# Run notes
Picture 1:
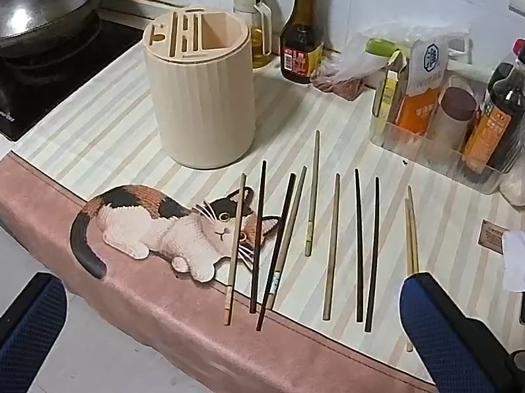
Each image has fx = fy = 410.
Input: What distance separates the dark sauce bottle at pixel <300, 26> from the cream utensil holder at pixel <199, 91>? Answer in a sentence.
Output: My estimate is 11.0 in.
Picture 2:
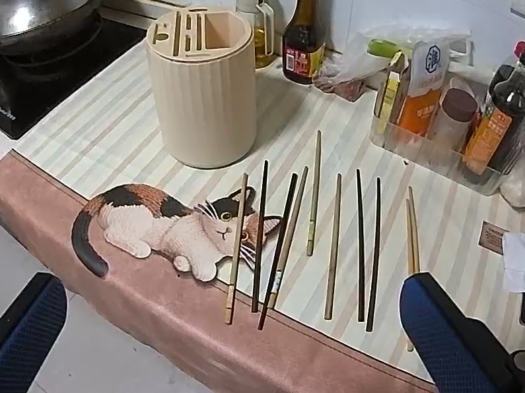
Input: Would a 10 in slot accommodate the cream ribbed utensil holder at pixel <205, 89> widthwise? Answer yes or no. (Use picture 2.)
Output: yes
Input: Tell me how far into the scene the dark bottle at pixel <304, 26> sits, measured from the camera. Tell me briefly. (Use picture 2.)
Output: Roughly 26.8 in.
